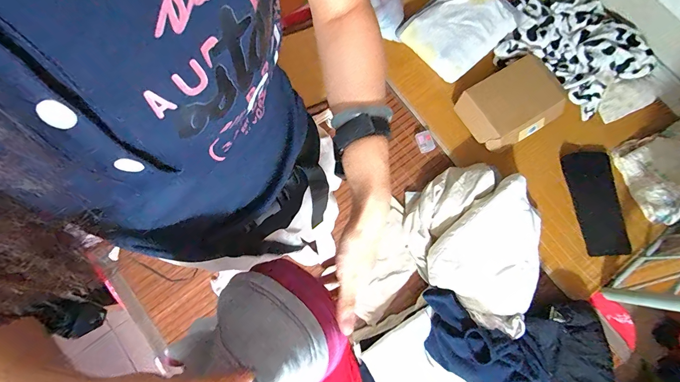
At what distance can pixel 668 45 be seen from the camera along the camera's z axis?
47.88 inches

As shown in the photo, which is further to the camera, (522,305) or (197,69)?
(522,305)

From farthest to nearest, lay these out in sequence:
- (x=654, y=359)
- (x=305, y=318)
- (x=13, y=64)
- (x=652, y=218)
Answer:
(x=654, y=359) → (x=652, y=218) → (x=305, y=318) → (x=13, y=64)

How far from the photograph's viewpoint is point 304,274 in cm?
39.8

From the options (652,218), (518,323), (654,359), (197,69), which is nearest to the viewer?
(197,69)

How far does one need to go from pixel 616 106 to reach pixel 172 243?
1709 millimetres

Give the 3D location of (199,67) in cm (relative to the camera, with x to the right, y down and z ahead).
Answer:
(-6.5, -5.7, 15.4)

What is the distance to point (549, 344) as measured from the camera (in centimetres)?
106.3

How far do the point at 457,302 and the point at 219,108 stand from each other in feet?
3.767

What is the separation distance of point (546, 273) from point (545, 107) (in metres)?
0.681

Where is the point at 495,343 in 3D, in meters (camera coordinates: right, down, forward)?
(0.520, 0.508, 1.053)

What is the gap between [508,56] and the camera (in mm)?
1435

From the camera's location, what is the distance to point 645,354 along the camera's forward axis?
1449 mm

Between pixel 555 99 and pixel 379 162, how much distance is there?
135.2cm

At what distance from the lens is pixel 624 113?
1.322 meters

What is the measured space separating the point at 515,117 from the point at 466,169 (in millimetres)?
342

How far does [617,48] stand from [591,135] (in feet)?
1.156

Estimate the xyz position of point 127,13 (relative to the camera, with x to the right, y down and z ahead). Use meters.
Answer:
(-0.083, -0.069, 0.131)

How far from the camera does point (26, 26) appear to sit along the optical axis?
4.67 inches

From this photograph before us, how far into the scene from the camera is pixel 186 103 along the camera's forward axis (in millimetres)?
159

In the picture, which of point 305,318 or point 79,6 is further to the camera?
point 305,318

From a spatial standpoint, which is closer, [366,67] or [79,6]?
[79,6]

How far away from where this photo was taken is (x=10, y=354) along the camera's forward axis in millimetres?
249
